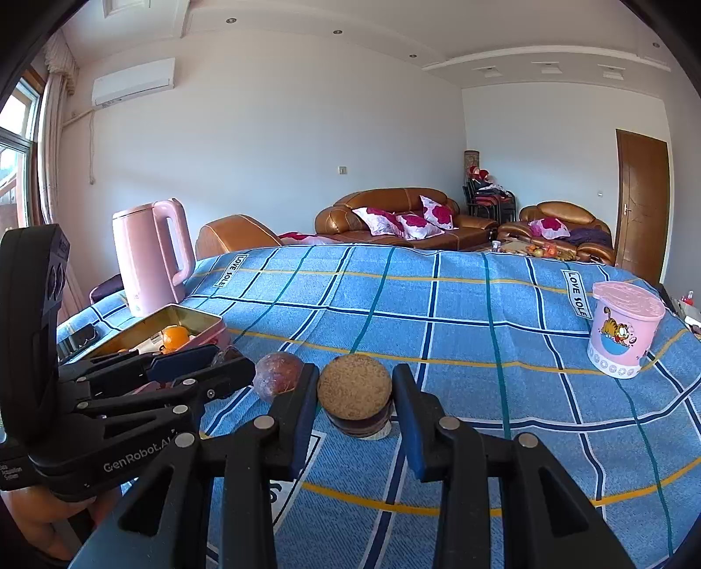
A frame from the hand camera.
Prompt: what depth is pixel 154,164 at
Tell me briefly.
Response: About 1577 millimetres.

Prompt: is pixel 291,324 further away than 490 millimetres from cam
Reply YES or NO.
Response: NO

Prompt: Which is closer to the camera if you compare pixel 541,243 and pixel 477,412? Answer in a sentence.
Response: Pixel 477,412 is closest.

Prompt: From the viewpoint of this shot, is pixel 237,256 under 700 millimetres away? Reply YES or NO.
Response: YES

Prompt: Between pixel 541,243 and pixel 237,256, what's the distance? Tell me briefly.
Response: 2901 millimetres

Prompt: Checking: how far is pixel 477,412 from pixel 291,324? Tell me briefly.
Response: About 250 millimetres.

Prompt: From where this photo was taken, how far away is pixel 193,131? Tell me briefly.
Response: 1674 millimetres.

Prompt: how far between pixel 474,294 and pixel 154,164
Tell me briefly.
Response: Roughly 2494 millimetres.

